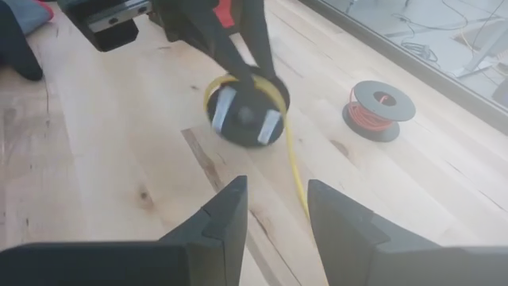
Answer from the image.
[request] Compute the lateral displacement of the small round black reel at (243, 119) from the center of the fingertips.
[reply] 0.020 m to the left
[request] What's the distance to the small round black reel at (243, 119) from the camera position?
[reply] 0.203 m
